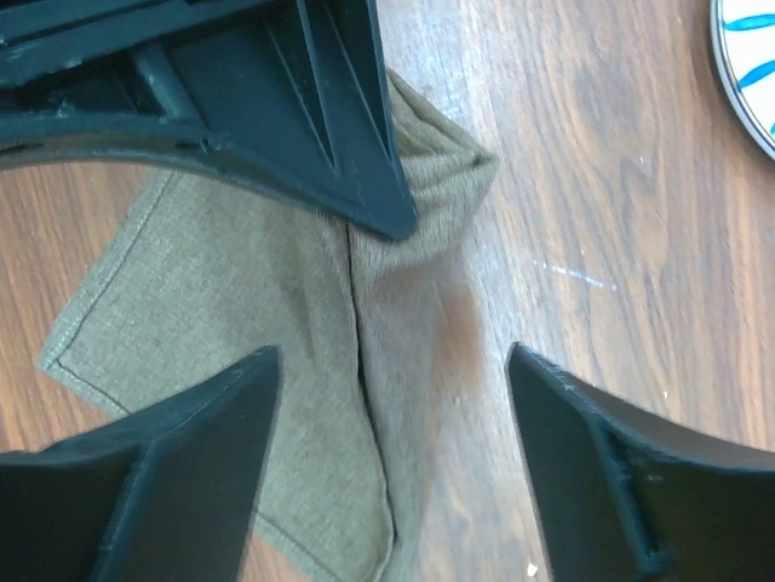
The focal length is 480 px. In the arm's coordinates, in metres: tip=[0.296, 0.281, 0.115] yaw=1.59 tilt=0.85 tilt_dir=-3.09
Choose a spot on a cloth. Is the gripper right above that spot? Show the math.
Cloth: at (216, 272)
Going straight down, the gripper lands at: (400, 328)
Error right in the picture ≈ -0.098 m
Error up in the picture ≈ 0.029 m
Picture right, in the arm's axes = (cos(yaw), sin(yaw)) = (cos(1.59), sin(1.59)) = (-0.019, 1.000)
Picture up, in the arm's axes = (-sin(yaw), cos(yaw)) = (-1.000, -0.019)
Move = error right × picture right + error up × picture up = -0.098 × (-0.019, 1.000) + 0.029 × (-1.000, -0.019) = (-0.027, -0.099) m
Goal = tip + move = (0.296, 0.281) + (-0.027, -0.099) = (0.269, 0.182) m
Distance to move = √((-0.027)² + (-0.099)²) = 0.103 m
Lined up (within 0.02 m)? 0.103 ≥ 0.02, so no
